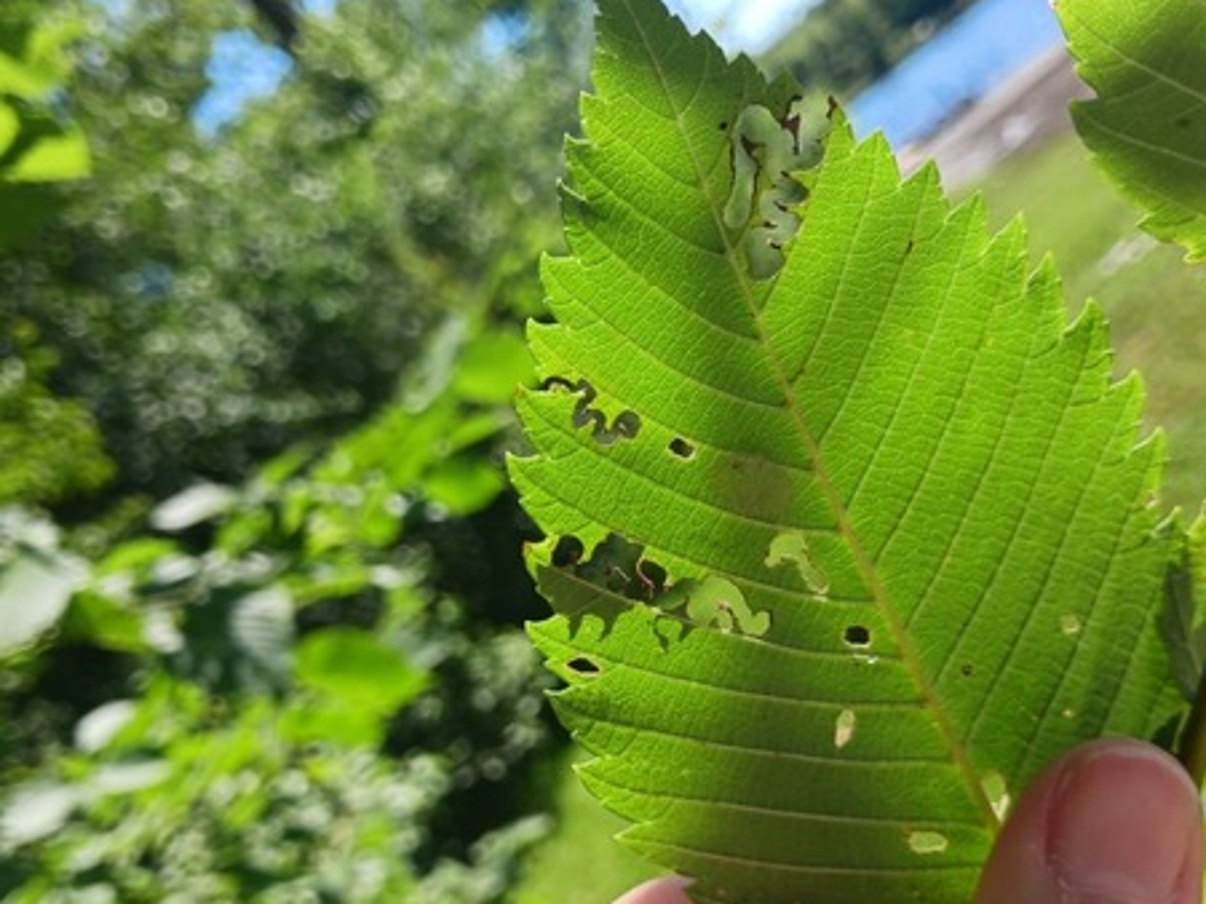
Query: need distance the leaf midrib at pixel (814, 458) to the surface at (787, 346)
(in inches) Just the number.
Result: 0.5
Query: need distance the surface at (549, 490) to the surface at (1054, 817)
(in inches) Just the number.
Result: 2.5
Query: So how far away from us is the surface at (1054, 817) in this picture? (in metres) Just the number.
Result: 0.243
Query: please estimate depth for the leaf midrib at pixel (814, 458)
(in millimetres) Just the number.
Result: 231
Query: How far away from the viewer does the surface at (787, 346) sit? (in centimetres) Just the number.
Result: 22.8
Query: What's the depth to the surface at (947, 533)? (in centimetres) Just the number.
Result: 23.4
